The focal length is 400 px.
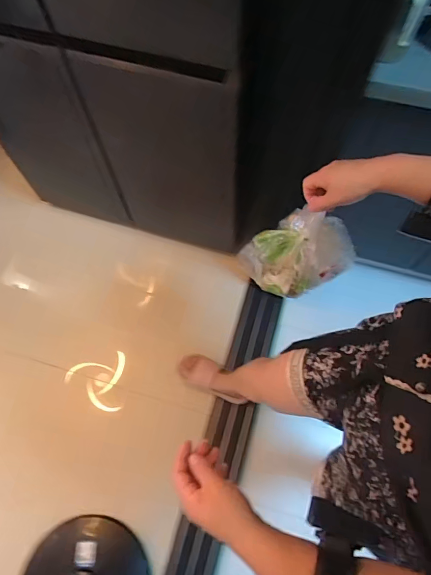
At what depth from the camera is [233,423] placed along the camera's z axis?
1.367 metres

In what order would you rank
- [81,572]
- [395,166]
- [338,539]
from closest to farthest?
[338,539], [395,166], [81,572]

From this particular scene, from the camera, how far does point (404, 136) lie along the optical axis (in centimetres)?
87.3

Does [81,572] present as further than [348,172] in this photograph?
Yes

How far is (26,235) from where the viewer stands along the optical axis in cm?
226.7

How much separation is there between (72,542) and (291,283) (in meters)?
1.044

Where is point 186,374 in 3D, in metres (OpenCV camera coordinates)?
(-0.095, 0.287, 1.309)

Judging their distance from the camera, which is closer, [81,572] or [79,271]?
[81,572]

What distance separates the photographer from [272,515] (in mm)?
1208

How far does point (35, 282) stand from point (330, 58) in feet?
7.216

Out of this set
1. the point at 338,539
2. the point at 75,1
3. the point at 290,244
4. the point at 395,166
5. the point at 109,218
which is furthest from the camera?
the point at 109,218

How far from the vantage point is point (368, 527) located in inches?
16.59

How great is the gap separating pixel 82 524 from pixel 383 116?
1380 millimetres

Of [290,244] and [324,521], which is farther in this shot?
[290,244]

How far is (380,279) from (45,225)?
185.4cm

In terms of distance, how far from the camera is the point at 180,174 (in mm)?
1208

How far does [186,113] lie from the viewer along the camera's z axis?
0.968m

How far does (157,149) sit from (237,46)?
17.16 inches

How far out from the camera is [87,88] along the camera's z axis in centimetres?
98.7

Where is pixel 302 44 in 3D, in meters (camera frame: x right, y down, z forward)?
(0.161, -0.450, 0.738)

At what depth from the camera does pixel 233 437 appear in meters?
1.344

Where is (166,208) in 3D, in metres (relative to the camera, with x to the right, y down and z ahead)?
(-0.169, -0.275, 1.381)

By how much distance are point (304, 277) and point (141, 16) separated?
1.990 feet
